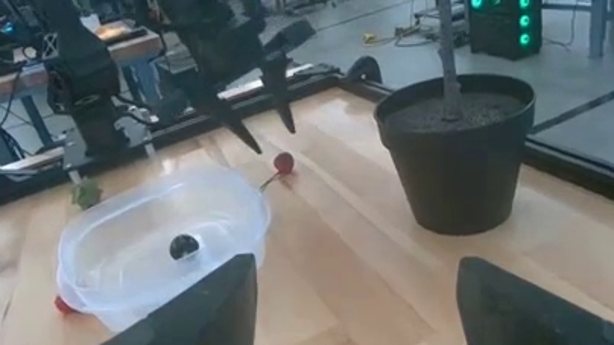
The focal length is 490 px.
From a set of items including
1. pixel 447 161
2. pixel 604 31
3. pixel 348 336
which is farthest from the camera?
pixel 604 31

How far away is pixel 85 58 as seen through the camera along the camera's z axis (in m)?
0.66

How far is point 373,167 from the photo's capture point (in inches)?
20.51

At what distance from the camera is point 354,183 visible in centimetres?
50.0

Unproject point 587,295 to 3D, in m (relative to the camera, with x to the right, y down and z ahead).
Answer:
(0.171, 0.075, 0.292)

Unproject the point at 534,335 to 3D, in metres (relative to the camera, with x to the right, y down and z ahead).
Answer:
(0.036, 0.026, 0.076)

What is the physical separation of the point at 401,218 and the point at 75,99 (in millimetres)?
469

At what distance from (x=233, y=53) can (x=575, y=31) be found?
11.275ft

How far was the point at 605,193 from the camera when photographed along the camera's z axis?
1.242ft

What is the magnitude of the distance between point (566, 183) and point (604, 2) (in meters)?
2.99

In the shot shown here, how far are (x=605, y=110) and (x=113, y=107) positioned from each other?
7.723 ft

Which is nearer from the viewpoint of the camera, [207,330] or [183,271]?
[207,330]

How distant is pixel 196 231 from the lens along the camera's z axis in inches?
18.64

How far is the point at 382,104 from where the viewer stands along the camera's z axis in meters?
0.41

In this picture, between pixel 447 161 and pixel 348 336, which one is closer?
pixel 348 336

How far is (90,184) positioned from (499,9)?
10.524 feet

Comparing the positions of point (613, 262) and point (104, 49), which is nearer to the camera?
point (613, 262)

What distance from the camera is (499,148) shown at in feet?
1.11

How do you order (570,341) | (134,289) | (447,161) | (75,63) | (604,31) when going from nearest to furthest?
1. (570,341)
2. (447,161)
3. (134,289)
4. (75,63)
5. (604,31)

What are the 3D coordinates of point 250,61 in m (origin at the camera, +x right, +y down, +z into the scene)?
(-0.053, -0.103, 0.470)

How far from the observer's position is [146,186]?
48.9cm

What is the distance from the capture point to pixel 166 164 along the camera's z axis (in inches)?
26.06

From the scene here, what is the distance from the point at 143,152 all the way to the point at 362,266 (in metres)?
0.45
